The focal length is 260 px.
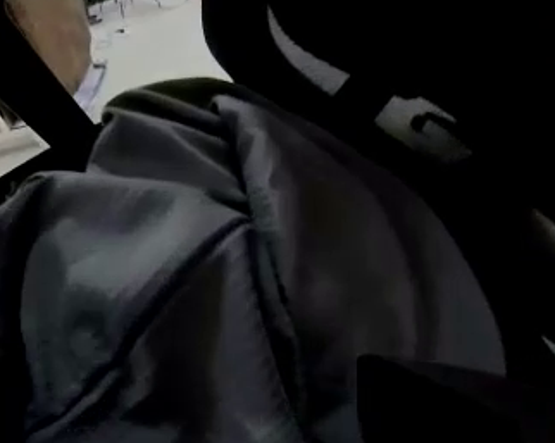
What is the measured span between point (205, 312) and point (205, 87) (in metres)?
0.17

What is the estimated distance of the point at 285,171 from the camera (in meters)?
0.14

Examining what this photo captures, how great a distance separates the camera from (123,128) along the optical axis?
0.12 meters

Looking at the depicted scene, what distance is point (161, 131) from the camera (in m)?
0.12

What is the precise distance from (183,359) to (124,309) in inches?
1.06

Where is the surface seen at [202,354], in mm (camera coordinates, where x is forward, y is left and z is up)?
(84, 25, -48)

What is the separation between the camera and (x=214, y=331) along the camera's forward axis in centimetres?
9.5

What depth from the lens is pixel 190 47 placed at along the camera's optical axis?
145.5 centimetres

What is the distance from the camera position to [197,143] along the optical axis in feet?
0.42

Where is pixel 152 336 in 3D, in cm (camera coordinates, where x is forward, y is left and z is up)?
(7.3, 3.9, -3.9)

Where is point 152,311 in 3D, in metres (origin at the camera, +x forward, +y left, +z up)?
(0.070, 0.037, -0.028)

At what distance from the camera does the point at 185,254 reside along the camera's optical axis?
7.9 centimetres

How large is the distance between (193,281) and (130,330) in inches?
1.16

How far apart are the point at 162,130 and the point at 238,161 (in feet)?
0.14

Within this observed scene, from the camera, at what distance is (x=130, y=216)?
0.10m

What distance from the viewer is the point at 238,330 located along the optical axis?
0.319 ft

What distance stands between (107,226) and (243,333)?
0.07 meters
